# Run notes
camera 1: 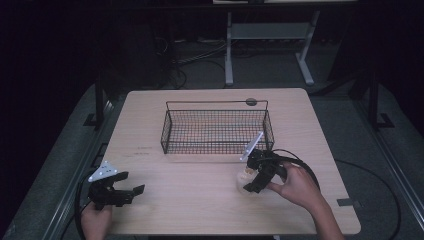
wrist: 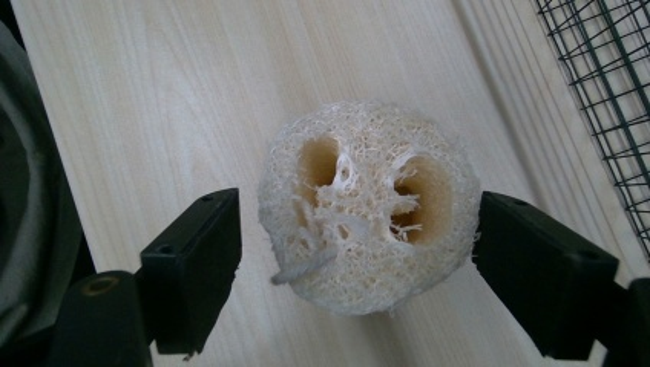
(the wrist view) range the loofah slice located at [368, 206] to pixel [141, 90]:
6 inches
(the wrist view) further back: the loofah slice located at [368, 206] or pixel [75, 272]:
Pixel [75, 272]
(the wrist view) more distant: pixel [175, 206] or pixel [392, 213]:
Pixel [175, 206]
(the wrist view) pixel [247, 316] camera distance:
7 inches
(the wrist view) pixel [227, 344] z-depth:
7 inches
